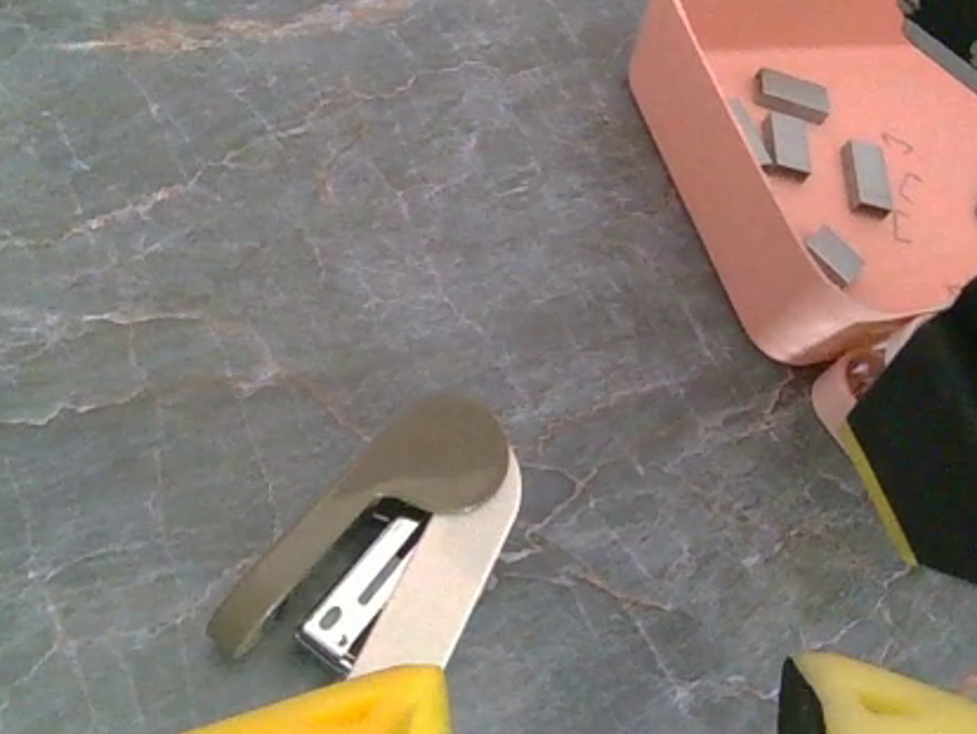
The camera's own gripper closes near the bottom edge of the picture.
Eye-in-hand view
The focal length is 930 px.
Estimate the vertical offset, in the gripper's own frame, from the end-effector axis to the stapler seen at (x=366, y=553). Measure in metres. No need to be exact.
0.04 metres down.
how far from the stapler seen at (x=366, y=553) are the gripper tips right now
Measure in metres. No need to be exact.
Approximately 0.10 metres.
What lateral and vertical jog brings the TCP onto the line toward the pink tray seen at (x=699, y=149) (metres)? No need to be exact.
0.02 metres right, 0.01 metres up.
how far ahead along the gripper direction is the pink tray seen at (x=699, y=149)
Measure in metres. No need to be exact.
Approximately 0.19 metres.
